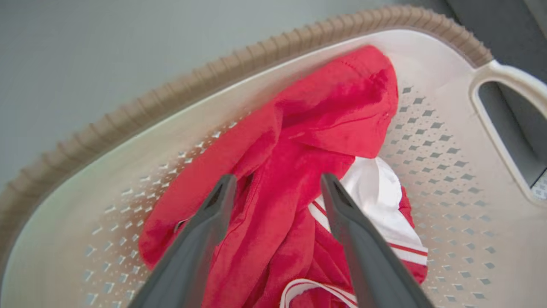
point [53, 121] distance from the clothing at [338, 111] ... 29.4 cm.
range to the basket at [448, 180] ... 17.1 cm.
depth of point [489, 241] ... 15.4 cm.
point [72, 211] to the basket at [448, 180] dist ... 26.0 cm.
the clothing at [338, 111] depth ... 14.2 cm.
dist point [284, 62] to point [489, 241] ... 20.5 cm.
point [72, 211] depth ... 10.2 cm.
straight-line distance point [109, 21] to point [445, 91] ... 36.2 cm.
